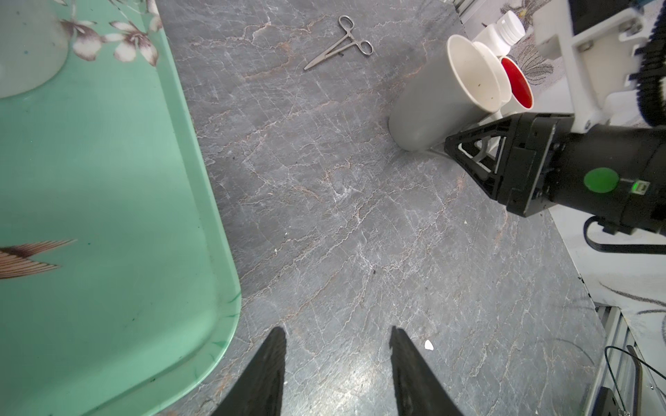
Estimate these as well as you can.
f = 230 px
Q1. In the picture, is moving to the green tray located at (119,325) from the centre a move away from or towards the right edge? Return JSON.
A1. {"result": "away from"}

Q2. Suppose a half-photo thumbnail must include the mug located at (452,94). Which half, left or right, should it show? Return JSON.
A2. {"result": "right"}

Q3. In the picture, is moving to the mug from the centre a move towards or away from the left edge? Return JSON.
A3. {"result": "away from"}

